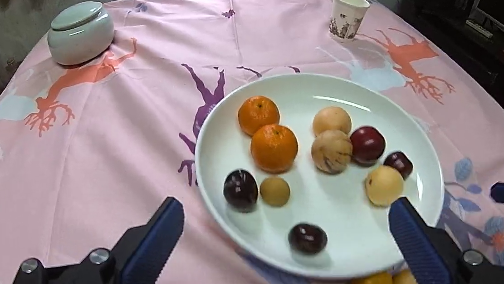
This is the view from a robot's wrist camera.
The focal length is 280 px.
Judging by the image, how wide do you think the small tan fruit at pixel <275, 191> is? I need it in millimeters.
Approximately 27 mm.
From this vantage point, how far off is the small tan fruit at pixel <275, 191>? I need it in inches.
Approximately 9.3 in.
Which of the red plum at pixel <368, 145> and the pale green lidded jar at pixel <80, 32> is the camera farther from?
The pale green lidded jar.
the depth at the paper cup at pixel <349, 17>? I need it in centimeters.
Approximately 47.7 cm.
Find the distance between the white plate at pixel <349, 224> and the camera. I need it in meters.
Approximately 0.243 m.
